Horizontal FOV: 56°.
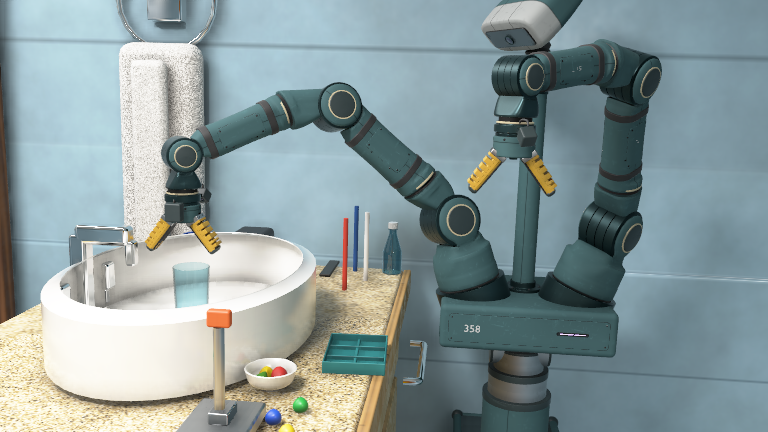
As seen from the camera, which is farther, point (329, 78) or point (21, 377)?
point (329, 78)

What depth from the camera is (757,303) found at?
2.011m

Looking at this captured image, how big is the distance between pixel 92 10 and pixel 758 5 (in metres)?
1.827

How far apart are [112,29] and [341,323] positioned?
1.164m

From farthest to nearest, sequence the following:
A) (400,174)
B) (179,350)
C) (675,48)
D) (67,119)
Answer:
(67,119) → (675,48) → (400,174) → (179,350)

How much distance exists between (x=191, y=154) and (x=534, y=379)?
0.913 meters

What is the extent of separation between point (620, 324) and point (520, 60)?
1165mm

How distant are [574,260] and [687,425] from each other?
0.853 meters

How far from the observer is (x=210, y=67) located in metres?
2.052

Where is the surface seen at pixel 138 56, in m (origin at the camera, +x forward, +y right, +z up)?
(1.986, -0.680, 0.442)

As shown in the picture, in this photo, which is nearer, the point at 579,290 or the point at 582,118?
the point at 579,290

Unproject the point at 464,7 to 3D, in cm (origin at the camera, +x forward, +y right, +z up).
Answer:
(195.4, 21.9, 56.8)

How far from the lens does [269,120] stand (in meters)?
1.455

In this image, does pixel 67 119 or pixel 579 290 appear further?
pixel 67 119

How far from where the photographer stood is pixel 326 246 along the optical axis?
2.108m

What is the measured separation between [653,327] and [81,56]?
182.7 centimetres

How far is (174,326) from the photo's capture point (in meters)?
1.093

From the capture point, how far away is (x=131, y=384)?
109.1 cm

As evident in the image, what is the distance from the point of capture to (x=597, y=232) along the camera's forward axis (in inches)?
61.81

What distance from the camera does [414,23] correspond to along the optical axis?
197.4 cm

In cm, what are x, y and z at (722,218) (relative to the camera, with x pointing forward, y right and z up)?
(198.1, 93.5, -0.7)

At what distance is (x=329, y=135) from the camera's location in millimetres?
2051

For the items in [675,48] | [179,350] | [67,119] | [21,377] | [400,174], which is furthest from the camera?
[67,119]
